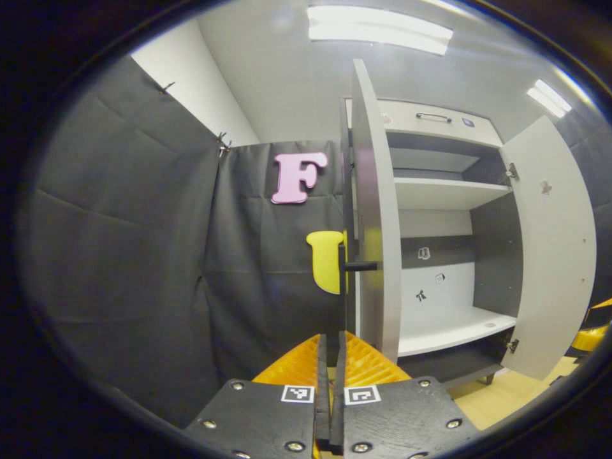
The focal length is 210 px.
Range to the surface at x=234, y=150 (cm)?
55.0 cm

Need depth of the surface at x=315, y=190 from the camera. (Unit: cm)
50.2 cm

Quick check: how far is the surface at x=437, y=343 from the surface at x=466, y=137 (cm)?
35.8 cm

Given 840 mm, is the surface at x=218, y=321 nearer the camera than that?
Yes

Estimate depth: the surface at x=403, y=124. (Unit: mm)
238 mm

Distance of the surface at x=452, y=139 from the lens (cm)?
22.2 cm

